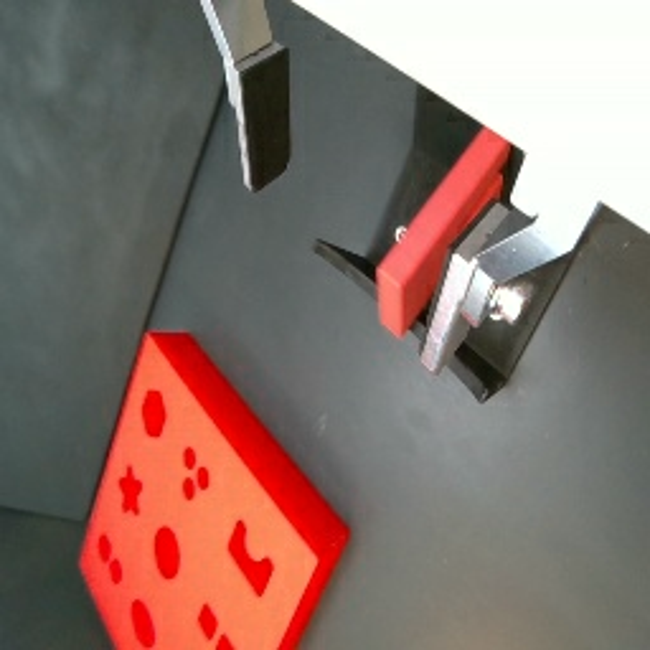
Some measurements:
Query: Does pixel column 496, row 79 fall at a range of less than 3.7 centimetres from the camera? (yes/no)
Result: no
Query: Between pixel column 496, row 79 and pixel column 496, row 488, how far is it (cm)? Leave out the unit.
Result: 23.5
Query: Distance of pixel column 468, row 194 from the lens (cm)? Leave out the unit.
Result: 21.1
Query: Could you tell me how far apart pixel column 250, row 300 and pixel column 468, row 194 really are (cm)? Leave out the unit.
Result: 22.2
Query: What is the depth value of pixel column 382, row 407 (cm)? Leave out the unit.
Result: 30.3
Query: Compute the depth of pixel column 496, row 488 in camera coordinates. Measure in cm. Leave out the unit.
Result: 25.9
